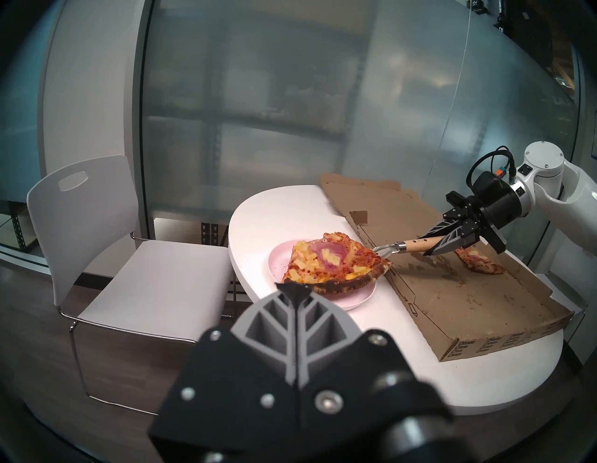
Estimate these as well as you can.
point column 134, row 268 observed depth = 0.724 metres
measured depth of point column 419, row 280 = 0.428 metres
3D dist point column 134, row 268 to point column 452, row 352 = 0.892 metres
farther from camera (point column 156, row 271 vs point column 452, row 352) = point column 156, row 271
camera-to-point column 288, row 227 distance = 0.545 metres
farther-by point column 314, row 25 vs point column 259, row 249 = 0.331 metres
